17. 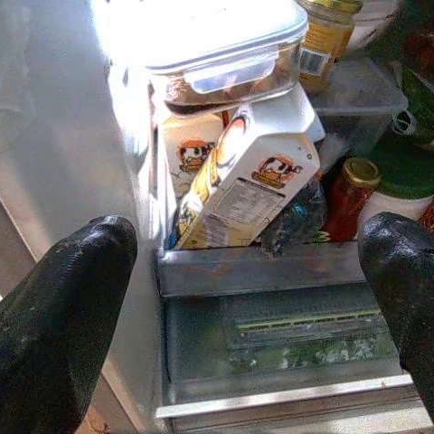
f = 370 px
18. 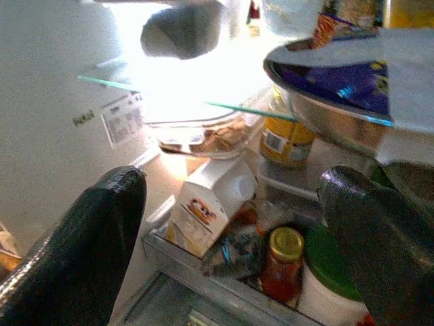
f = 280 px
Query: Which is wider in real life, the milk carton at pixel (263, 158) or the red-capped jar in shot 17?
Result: The milk carton.
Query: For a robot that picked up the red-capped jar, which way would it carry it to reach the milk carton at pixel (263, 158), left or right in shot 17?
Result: Left.
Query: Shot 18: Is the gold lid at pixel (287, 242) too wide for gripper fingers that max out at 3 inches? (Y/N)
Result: N.
